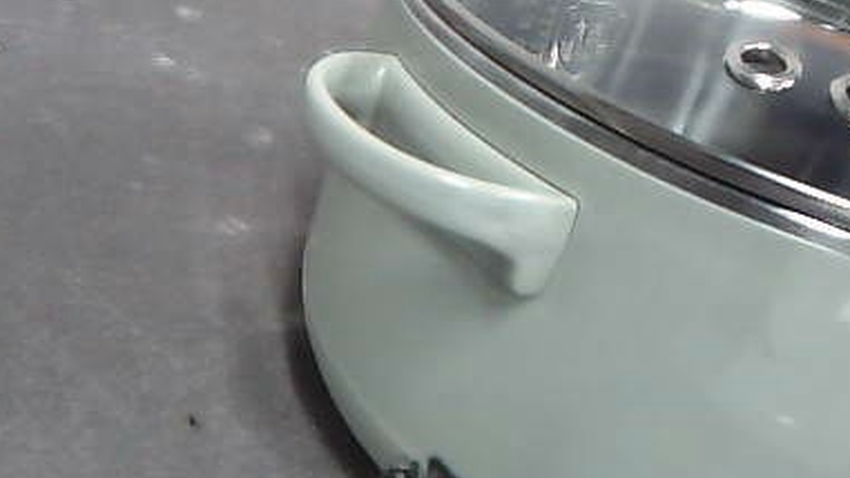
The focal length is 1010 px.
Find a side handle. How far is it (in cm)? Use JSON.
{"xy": [436, 177], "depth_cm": 21.8}
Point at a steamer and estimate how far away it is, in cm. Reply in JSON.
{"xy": [692, 378], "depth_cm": 22.1}
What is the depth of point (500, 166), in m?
0.23
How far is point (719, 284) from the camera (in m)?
0.21
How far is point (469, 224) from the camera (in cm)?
21.9
